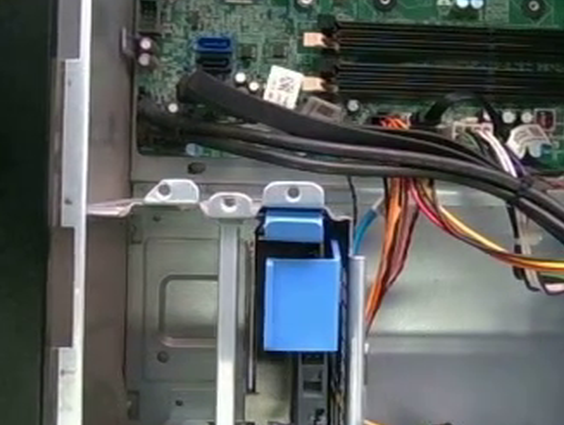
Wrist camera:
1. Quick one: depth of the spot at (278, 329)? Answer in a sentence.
Along the camera's viewing axis, the spot at (278, 329) is 19.5 cm out.
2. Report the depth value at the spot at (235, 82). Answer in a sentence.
From the viewpoint of this photo, the spot at (235, 82) is 32.1 cm away.
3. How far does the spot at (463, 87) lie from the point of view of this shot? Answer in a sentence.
Judging by eye, the spot at (463, 87) is 32.1 cm from the camera.
